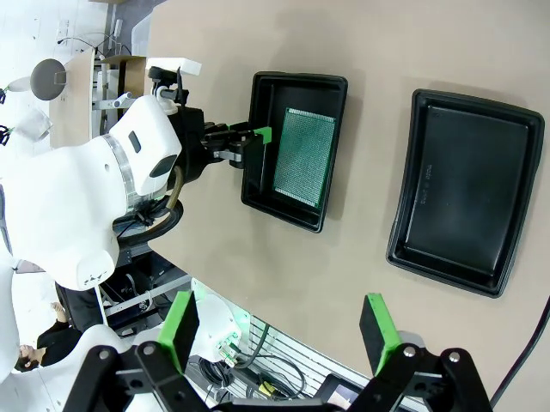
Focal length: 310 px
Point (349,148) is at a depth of 36.0 centimeters.
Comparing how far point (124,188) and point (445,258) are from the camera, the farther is point (445,258).
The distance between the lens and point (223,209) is 52.9 centimeters.
